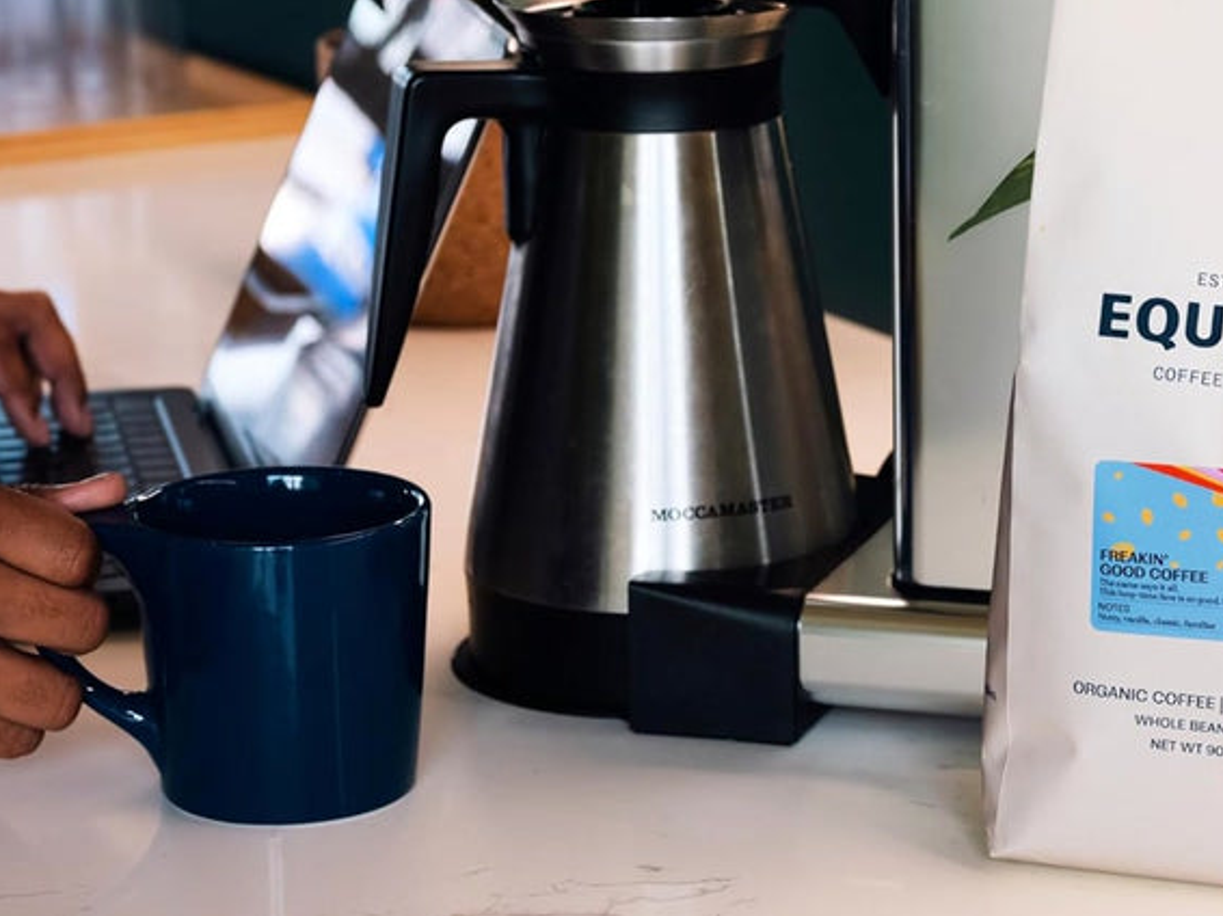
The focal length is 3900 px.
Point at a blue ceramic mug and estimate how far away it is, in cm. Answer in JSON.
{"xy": [275, 640], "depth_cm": 118.0}
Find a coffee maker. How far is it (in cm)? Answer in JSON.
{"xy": [699, 89], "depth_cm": 126.4}
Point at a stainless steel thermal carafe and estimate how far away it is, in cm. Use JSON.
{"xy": [623, 327], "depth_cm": 126.1}
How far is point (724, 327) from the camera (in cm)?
126.9
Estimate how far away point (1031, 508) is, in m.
1.130
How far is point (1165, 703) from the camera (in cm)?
112.8
